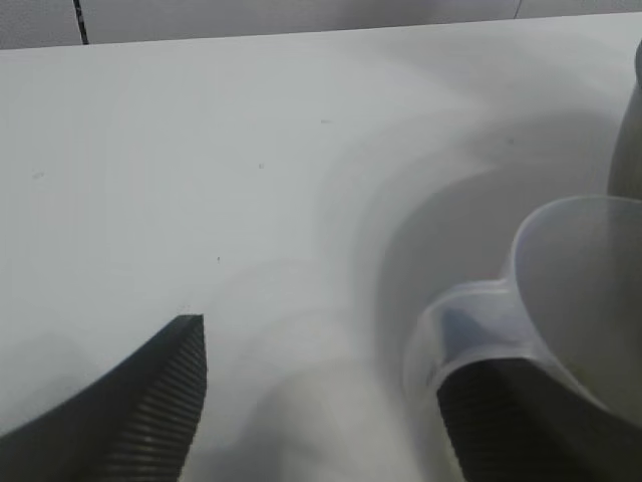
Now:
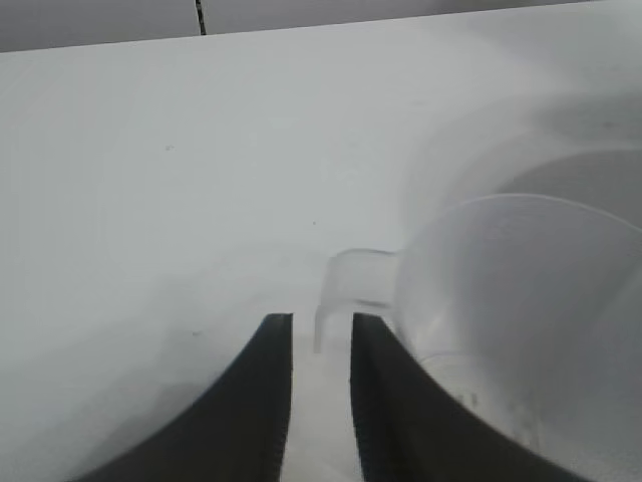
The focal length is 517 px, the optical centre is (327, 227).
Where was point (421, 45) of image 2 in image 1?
[328, 62]
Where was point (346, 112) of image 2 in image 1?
[253, 132]
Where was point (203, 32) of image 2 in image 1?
[85, 41]
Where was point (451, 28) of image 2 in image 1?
[357, 46]
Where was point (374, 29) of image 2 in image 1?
[278, 44]
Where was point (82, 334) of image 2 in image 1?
out of view
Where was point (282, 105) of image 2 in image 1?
[181, 124]
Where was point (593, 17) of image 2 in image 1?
[489, 38]
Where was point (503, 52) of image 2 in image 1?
[409, 71]
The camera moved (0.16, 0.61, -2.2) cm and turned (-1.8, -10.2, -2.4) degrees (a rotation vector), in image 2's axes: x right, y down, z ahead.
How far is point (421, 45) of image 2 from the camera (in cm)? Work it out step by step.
Match in image 1: (328, 62)
Lens distortion: small
Without the rotation = (328, 62) rotated by (1.8, 10.2, 2.4) degrees = (429, 43)
Shift in x = 429 - 421 = 8 px, too small to triangulate
Estimated depth ≈ 35.3 cm
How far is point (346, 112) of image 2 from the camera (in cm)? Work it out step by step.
Match in image 1: (253, 132)
Lens distortion: small
Without the rotation = (253, 132) rotated by (1.8, 10.2, 2.4) degrees = (350, 115)
Shift in x = 350 - 346 = 4 px, too small to triangulate
Estimated depth ≈ 30.2 cm
